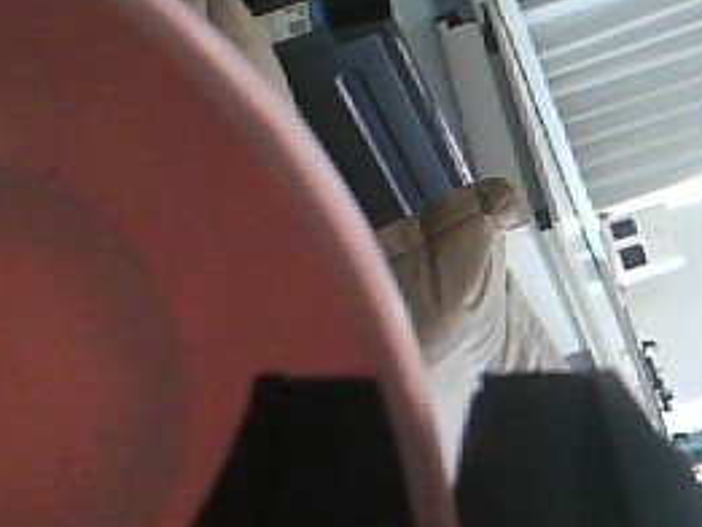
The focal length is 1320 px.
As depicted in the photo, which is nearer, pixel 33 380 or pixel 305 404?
pixel 305 404

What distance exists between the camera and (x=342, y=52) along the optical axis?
175.8 centimetres

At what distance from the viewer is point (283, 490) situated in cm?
9.6

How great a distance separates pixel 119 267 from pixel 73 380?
0.60 inches

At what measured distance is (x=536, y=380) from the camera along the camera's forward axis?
107 millimetres

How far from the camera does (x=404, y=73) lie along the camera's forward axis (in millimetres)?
1769

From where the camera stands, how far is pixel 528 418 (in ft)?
0.337

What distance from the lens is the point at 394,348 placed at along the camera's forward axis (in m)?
0.106

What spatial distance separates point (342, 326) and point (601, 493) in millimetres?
48

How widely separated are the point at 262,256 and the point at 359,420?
0.124 feet

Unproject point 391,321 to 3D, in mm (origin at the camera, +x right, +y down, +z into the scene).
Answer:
(3, 5, 106)

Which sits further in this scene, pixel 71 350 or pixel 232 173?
pixel 71 350

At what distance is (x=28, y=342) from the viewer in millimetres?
159

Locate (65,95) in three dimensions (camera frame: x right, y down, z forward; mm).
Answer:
(-30, -18, 139)

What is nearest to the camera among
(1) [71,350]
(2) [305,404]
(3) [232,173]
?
(2) [305,404]

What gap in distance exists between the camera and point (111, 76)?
0.133m

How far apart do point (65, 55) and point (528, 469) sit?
0.066m

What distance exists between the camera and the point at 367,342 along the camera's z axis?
0.106m

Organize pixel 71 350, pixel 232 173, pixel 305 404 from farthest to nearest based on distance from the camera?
pixel 71 350
pixel 232 173
pixel 305 404

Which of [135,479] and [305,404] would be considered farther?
[135,479]

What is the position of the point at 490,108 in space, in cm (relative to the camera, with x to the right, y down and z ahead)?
(23.0, -25.3, 215.3)

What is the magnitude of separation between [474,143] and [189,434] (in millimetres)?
1979
